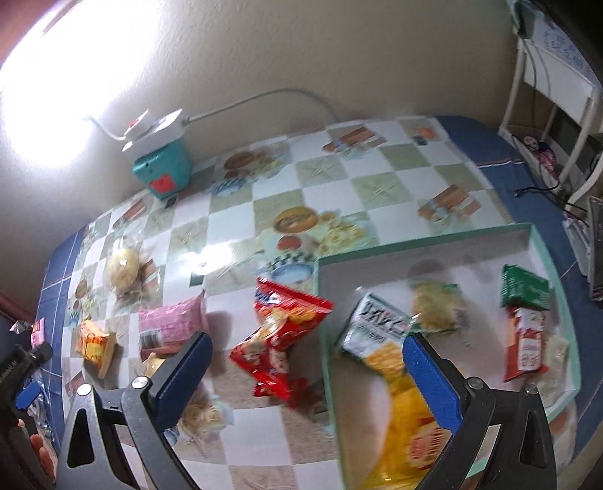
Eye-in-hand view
distance camera the green-rimmed tray located at (433, 241)
In cm, please.
Roughly 20.7 cm

Depth reading at the red snack bag located at (279, 347)? In cm, please.
Roughly 16.3 cm

Say the depth of the spot at (329, 77). In cm, please.
Roughly 28.7 cm

Does the camera see the spot at (322, 421) at a greater distance than the spot at (175, 222)? (yes/no)
No

